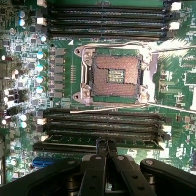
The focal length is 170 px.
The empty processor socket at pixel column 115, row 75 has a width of 2.4 inches.
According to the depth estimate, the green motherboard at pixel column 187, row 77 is 7.9 inches from the camera.
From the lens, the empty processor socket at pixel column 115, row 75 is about 8.0 inches away.
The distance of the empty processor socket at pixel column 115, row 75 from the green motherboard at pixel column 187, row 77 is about 3.4 inches.
